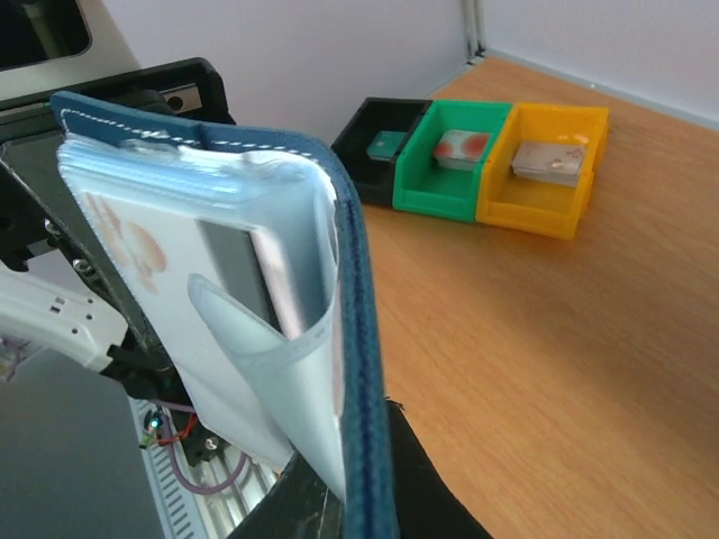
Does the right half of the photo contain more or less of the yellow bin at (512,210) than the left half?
More.
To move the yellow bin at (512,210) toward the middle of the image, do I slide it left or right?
Left.
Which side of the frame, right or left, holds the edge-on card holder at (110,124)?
Left.
